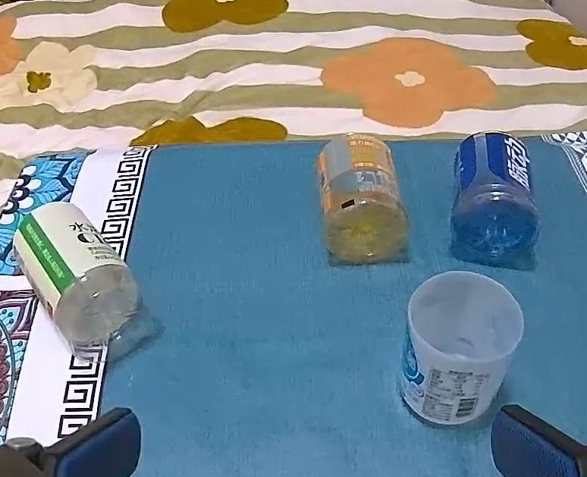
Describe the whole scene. A blue cloth with a patterned border is spread out, with three bottles lying on it and a translucent cup standing at the right. Behind it is a striped fabric with large orange, cream and mustard flowers. Dark gripper fingers show at the bottom corners.
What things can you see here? Three bottles and a translucent cup on a blue cloth, with a floral and striped fabric behind and two gripper fingers at the bottom.
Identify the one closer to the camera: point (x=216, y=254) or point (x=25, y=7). Point (x=216, y=254)
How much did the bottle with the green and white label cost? The photo can't show its price.
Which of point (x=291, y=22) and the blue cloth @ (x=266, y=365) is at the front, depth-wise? The blue cloth @ (x=266, y=365)
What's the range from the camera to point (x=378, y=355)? 35.0 centimetres
